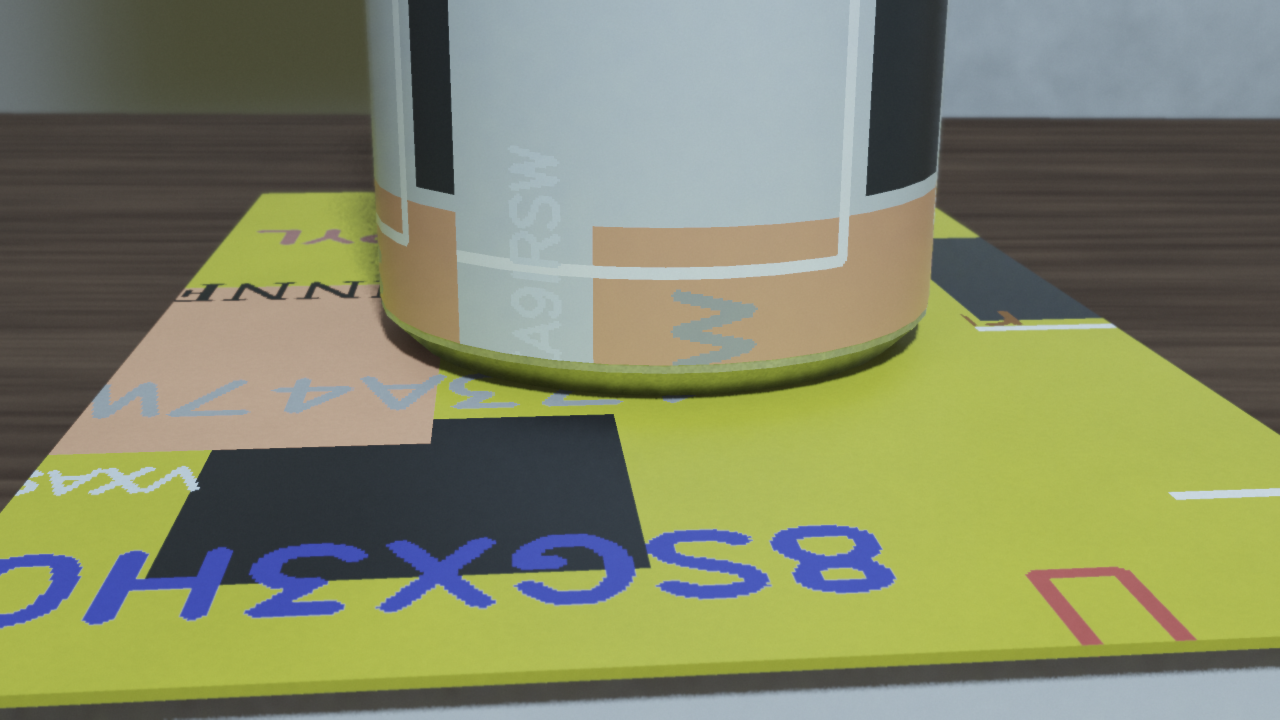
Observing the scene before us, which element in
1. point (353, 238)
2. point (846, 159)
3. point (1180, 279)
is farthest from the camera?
point (1180, 279)

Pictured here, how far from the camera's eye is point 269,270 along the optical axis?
0.725ft

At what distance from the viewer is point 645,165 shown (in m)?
0.152

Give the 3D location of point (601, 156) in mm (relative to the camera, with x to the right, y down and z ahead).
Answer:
(-4, -22, 152)

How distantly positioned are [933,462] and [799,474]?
0.57 inches

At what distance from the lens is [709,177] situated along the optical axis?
0.501ft

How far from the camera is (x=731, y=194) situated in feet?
0.504

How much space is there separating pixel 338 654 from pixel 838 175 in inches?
3.19

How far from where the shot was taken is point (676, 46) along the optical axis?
0.148 m

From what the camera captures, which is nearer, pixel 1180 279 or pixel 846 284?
pixel 846 284

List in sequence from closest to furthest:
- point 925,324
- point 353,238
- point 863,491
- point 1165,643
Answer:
point 1165,643, point 863,491, point 925,324, point 353,238

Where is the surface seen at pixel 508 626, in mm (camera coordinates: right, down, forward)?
(-10, 21, 111)

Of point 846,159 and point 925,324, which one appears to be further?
point 925,324

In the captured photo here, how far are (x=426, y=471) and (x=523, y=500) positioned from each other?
13 mm

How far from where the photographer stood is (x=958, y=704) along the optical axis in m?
0.111

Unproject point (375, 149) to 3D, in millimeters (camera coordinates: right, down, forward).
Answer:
(-33, -27, 178)

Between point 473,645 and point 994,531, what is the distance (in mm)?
50

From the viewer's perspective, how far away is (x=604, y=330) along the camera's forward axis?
0.518 feet

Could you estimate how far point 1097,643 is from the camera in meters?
0.109

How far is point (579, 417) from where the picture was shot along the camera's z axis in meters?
0.157

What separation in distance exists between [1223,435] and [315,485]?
0.315 feet

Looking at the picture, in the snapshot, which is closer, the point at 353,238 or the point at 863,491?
the point at 863,491

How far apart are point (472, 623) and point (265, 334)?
3.46 inches
